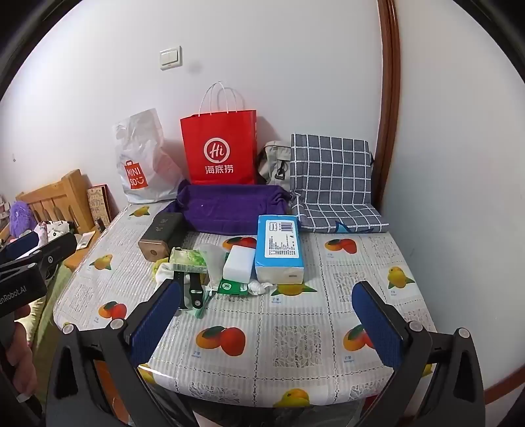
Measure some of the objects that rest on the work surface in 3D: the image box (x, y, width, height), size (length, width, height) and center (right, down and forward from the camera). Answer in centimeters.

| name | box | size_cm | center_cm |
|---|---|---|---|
| blue tissue box | [255, 215, 49, 69] | [14.7, 8.8, 5.9] | [3.2, 7.7, 41.9] |

